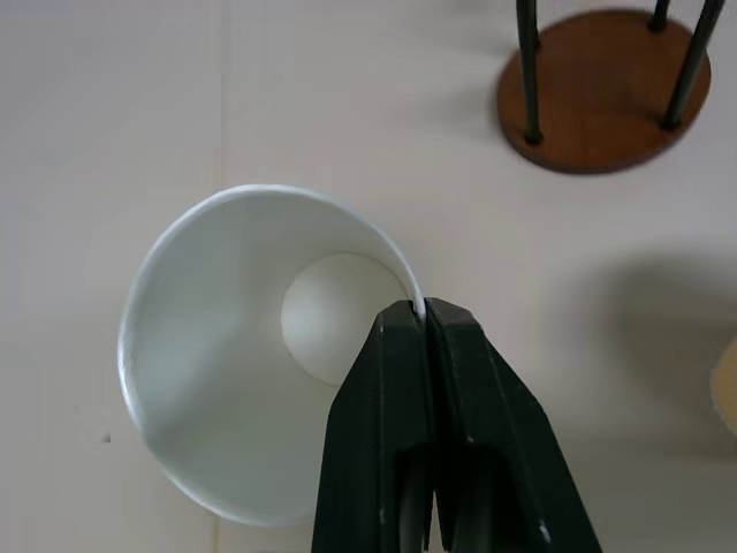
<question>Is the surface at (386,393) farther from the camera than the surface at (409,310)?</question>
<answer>No</answer>
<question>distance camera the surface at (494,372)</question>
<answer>6.7 cm</answer>
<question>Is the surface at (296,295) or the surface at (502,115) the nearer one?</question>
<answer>The surface at (296,295)</answer>
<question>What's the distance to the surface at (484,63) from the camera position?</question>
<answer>27.8 cm</answer>
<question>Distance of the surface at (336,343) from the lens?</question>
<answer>15.5 cm</answer>
